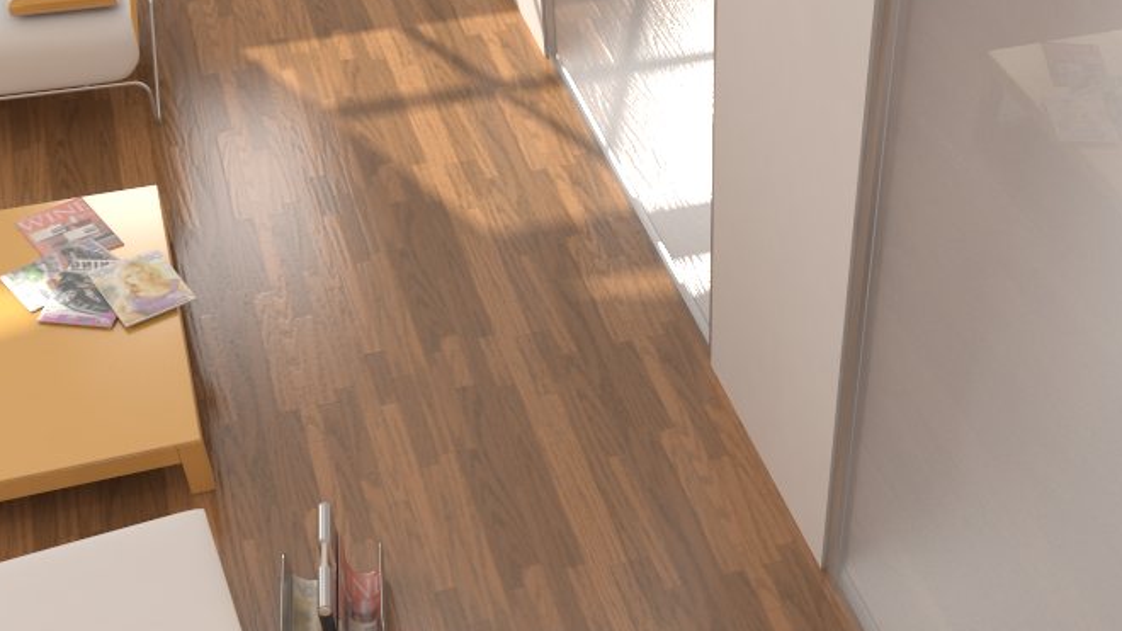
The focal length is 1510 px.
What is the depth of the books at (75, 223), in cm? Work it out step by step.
Endpoints: (15, 223), (122, 244)
Real span: about 26.6 cm
Span in pixels = sqrt((122 - 15)^2 + (244 - 223)^2) = 109 px
Depth = focal length * real span / span in pixels = 1510 * 26.6 / 109 = 368.5 cm
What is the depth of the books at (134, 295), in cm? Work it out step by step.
Endpoints: (88, 274), (193, 296)
Real span: about 25.1 cm
Span in pixels = sqrt((193 - 88)^2 + (296 - 274)^2) = 107 px
Depth = focal length * real span / span in pixels = 1510 * 25.1 / 107 = 354.2 cm
